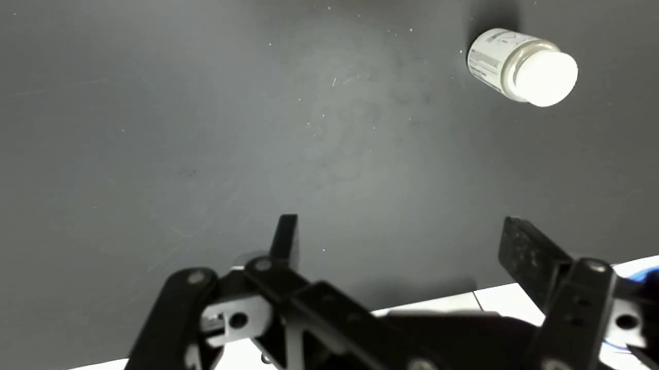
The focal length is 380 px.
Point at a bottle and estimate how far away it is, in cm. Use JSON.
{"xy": [497, 58], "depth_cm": 31.8}
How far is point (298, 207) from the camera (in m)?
0.460
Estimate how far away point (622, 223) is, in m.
0.505
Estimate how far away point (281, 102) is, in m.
0.395
